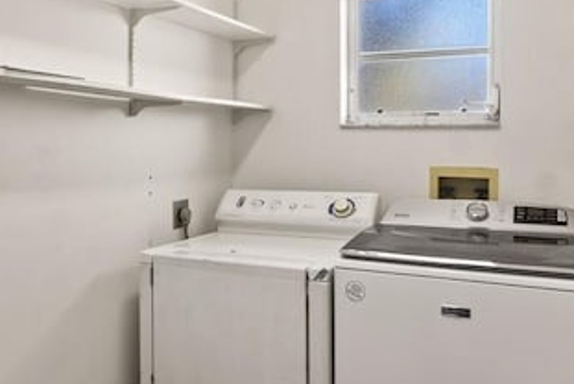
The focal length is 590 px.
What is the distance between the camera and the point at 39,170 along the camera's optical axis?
1.75 m

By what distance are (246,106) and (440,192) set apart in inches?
34.8

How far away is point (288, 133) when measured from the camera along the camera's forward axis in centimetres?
279

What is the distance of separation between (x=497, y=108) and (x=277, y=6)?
3.51 ft

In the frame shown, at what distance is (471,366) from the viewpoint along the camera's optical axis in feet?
5.65

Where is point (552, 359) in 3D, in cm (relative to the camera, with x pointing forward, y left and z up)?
(165, -67, -43)

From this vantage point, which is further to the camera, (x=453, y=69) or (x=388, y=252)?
(x=453, y=69)

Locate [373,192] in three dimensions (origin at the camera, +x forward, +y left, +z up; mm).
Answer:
(2594, -358, 1)

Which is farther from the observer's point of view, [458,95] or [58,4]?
[458,95]

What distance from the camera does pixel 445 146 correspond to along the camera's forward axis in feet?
8.39

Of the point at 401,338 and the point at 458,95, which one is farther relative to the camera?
the point at 458,95

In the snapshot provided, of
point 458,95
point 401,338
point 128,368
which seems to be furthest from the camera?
point 458,95

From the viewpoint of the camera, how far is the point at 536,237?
2.15 metres

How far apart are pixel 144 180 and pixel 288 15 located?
108 cm

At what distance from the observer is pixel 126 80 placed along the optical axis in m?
2.13

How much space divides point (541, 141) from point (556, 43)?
38 centimetres

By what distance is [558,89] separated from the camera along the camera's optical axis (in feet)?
7.87

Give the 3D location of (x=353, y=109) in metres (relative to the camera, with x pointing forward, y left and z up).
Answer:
(2.75, -0.29, 0.38)

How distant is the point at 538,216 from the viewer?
2265mm

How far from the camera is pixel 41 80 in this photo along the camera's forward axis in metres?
1.39

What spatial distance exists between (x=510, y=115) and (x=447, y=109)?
0.83 ft

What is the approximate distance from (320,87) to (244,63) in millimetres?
405

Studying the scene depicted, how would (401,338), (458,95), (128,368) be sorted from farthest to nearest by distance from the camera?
(458,95) > (128,368) > (401,338)
